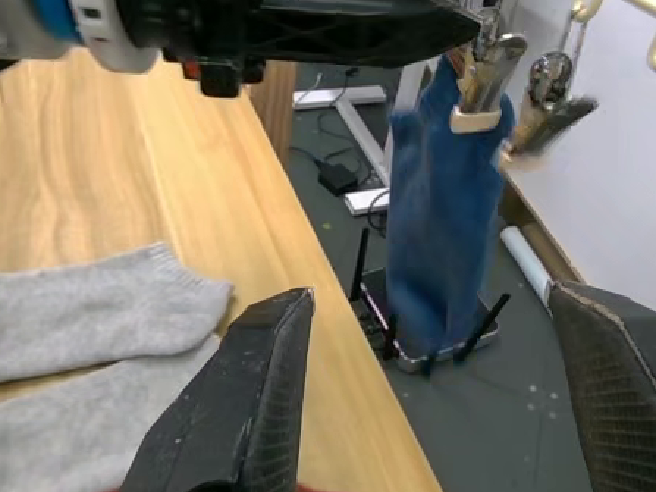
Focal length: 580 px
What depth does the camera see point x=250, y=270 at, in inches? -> 16.5 inches from the camera.
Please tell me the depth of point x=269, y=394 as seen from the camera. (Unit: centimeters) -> It's roughly 7.2 centimeters from the lens.
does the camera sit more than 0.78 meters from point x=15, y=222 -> no
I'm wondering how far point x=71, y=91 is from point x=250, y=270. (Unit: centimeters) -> It comes to 28.1 centimeters.
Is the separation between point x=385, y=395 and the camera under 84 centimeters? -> yes
